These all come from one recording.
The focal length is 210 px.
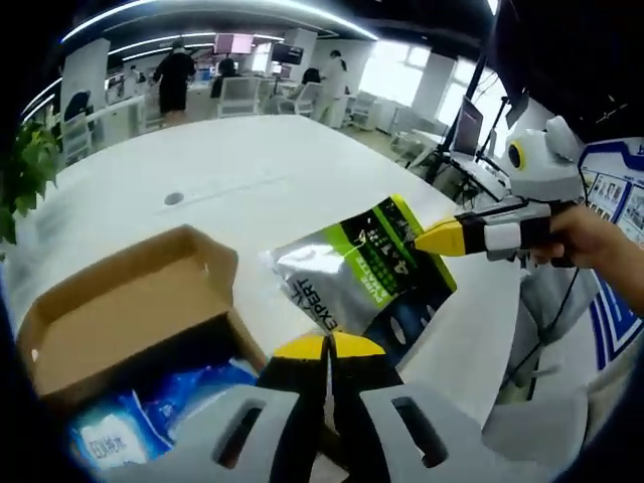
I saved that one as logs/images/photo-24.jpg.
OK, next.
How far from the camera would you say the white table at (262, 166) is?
around 45.7 cm
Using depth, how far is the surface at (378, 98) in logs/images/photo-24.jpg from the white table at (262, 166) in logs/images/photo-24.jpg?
around 494.8 cm
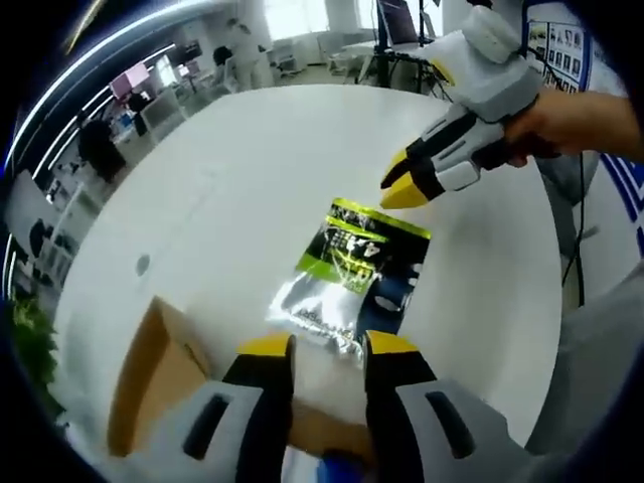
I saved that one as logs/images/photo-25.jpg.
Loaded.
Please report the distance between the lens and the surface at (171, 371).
around 14.8 cm
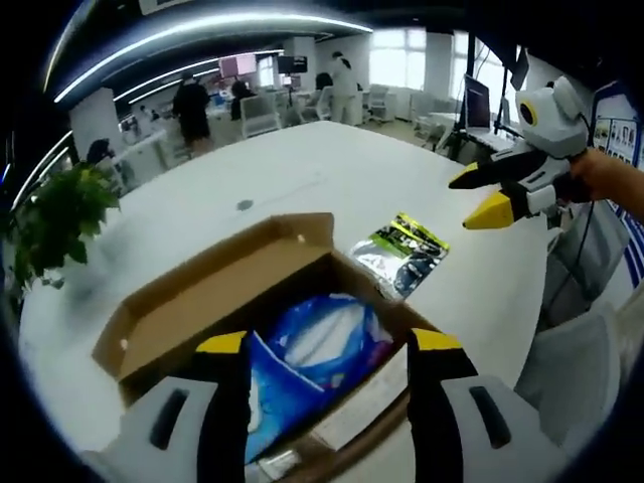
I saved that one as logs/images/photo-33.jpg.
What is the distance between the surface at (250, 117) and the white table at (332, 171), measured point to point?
around 219.3 cm
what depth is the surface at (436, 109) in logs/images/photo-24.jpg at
around 349.1 cm
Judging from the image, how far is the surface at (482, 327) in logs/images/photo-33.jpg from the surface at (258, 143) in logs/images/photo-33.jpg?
around 94.9 cm
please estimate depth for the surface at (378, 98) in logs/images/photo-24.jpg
around 406.5 cm
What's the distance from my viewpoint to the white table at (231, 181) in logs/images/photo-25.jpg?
around 32.2 cm
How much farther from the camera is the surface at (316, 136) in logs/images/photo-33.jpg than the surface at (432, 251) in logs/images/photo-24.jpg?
65.4 cm
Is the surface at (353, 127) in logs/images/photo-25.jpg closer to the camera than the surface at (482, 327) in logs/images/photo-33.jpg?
nope
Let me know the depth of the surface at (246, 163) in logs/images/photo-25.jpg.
around 34.5 cm
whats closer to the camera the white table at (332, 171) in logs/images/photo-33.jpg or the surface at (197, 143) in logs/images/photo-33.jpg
the white table at (332, 171) in logs/images/photo-33.jpg
